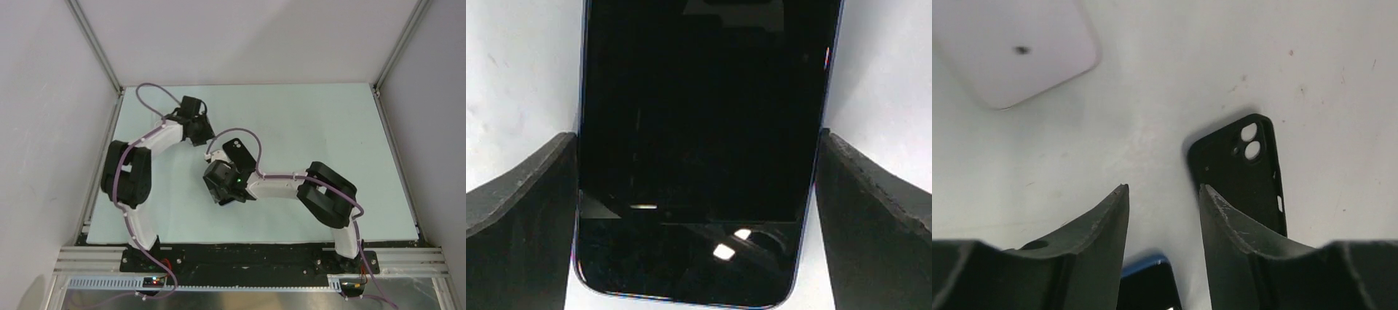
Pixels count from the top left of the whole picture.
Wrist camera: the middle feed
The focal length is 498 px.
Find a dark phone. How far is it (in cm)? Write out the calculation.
Pixel: (717, 13)
Edges: (584, 41), (829, 65)
Size in pixels = √((829 - 584)² + (65 - 41)²) = 246 px
Physical size ≈ 6.9 cm
Depth = focal length · physical size / size in pixels = 498 · 6.9 / 246 = 14.0 cm
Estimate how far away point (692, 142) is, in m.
0.143
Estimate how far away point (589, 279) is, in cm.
15.5
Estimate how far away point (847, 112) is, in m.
0.152
